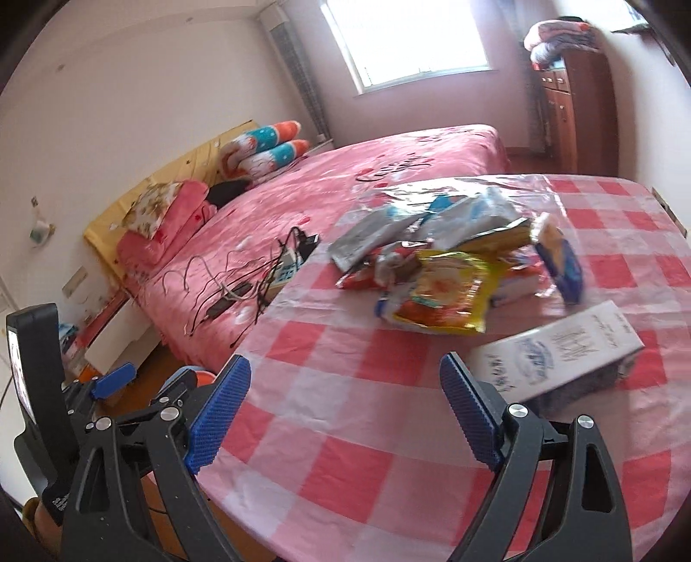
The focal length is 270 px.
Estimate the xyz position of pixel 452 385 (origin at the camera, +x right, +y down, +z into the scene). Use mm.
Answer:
(41, 39, 94)

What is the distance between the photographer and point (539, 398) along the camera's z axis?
11.9cm

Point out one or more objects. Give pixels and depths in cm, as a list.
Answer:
- yellow-orange bag (445, 298): 19.0 cm
- white carton (557, 349): 13.3 cm

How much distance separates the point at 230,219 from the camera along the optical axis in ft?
4.408

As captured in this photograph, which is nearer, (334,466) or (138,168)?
(334,466)

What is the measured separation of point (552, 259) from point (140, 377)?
207.5 centimetres

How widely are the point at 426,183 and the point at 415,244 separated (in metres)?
0.295

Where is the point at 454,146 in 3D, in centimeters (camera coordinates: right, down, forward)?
(45.2, -59.3, 95.5)

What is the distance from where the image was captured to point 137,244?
122.5 cm

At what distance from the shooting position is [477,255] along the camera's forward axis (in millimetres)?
221

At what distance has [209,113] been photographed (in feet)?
6.073

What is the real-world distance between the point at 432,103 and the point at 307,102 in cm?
140.1

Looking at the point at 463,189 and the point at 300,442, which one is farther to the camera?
the point at 463,189

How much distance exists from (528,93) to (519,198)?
231.5cm

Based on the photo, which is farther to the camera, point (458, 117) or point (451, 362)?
point (458, 117)

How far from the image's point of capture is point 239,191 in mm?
1814

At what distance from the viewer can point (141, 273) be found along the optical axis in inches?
50.62

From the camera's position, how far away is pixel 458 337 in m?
0.210
